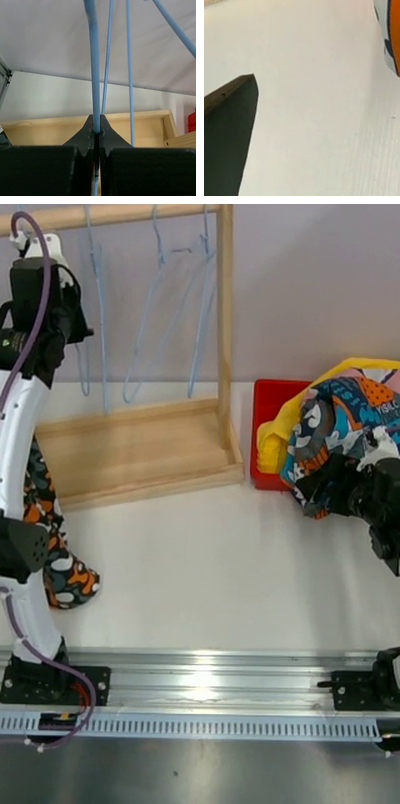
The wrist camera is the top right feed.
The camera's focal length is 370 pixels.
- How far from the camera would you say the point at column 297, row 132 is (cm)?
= 37.6
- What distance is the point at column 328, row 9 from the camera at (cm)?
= 35.5
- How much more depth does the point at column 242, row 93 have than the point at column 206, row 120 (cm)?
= 3.3
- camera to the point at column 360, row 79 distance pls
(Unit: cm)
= 33.0
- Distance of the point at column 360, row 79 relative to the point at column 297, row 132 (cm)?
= 8.7
